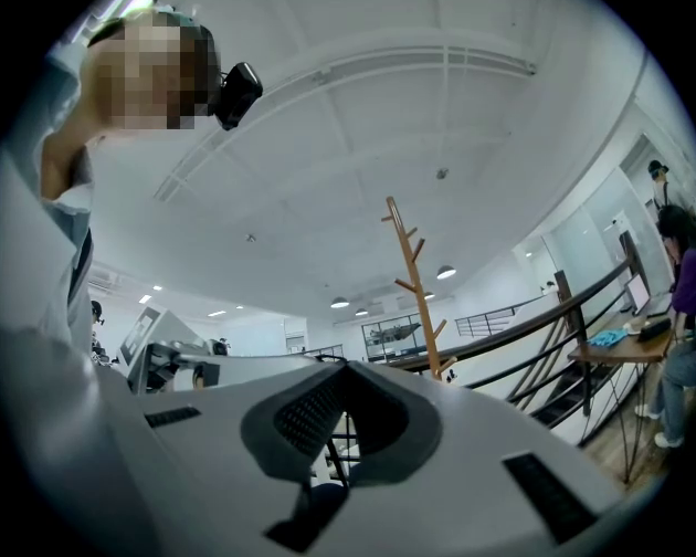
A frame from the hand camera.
more remote of pixel x=459, y=241 and the coat rack seen at x=419, y=287: Pixel x=459, y=241
more remote of pixel x=414, y=144 and pixel x=486, y=186: Pixel x=486, y=186
more remote of pixel x=494, y=232 and pixel x=309, y=322: Pixel x=309, y=322
more remote of pixel x=452, y=220 and pixel x=259, y=179: Pixel x=452, y=220
pixel x=494, y=232 → the coat rack seen at x=419, y=287 length: 3.9 metres
Euclidean distance pixel x=414, y=144 to pixel x=459, y=241: 3.3 metres
